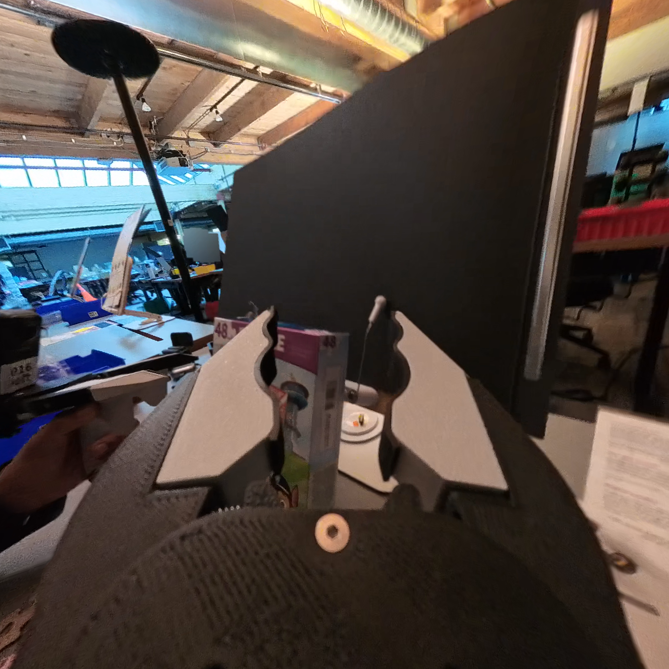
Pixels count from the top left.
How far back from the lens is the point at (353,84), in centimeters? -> Estimated at 360.9 cm.
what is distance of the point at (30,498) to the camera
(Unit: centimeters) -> Approximately 29.1 cm.
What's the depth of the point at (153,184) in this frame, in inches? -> I'd say 58.9 in.
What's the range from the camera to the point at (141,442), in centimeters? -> Its depth is about 7.0 cm.
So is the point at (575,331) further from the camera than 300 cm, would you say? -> no
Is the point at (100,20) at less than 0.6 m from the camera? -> no
